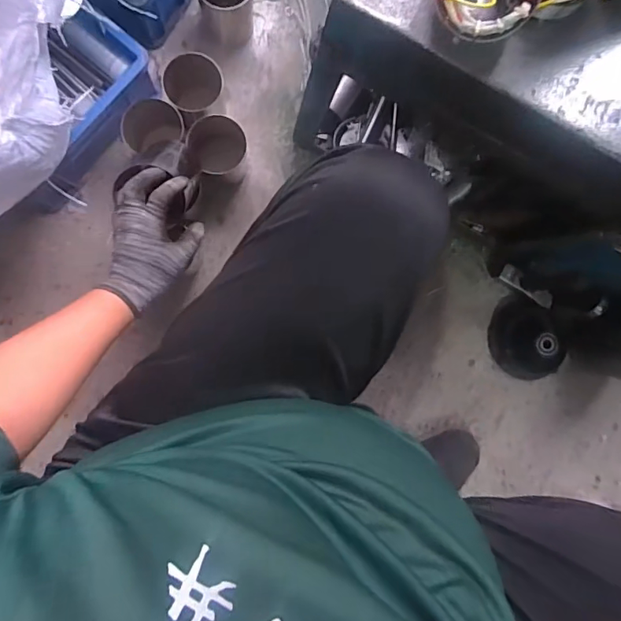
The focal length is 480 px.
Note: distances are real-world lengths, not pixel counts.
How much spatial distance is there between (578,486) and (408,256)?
81.5 centimetres

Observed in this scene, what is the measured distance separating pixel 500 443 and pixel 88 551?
0.895 m

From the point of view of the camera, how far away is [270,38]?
0.850 meters

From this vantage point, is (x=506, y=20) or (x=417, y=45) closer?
(x=506, y=20)

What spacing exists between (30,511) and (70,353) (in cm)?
31.7

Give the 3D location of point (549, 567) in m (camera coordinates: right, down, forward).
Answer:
(0.226, 0.238, 0.500)

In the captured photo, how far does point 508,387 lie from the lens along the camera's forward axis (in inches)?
37.56

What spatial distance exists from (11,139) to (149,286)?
0.213 metres

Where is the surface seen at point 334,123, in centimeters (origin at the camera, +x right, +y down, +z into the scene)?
(4.0, -32.9, 80.6)

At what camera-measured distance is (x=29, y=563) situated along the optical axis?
0.612 feet

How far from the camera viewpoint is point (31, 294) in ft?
2.727

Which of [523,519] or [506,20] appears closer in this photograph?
[506,20]

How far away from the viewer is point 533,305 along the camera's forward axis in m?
0.927

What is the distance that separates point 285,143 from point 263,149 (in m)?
0.043

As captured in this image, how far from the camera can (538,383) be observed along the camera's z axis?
95.8 centimetres

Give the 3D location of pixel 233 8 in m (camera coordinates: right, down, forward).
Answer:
(-0.127, -0.498, 0.732)

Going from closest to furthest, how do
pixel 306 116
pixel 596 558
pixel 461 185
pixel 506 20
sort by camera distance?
pixel 506 20 < pixel 596 558 < pixel 306 116 < pixel 461 185

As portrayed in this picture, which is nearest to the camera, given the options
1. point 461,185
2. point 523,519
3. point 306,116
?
point 523,519

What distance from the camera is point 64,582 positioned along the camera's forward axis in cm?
18.5

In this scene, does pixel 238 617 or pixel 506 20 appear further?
pixel 506 20

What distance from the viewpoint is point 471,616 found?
0.362m

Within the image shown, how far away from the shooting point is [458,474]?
2.994ft

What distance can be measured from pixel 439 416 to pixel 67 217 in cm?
76.5
